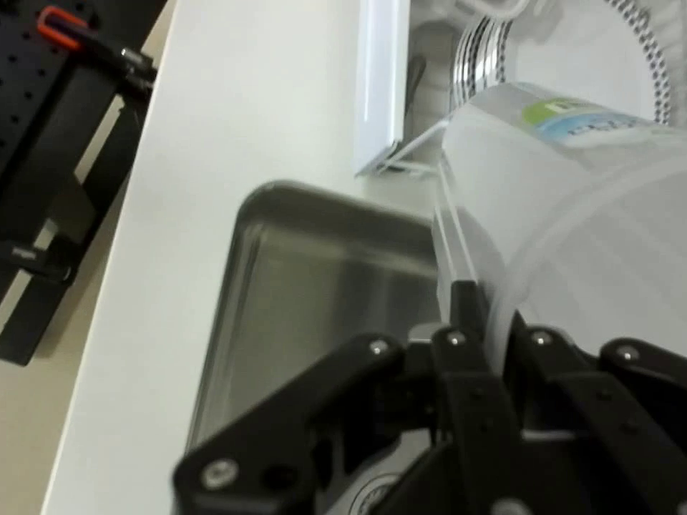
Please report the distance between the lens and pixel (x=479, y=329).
13.7 cm.
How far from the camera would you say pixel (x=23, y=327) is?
121.9 cm.
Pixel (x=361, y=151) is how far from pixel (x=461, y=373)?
45.5 cm.
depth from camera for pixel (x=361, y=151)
54.0 cm.
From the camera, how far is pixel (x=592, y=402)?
9.3 cm.
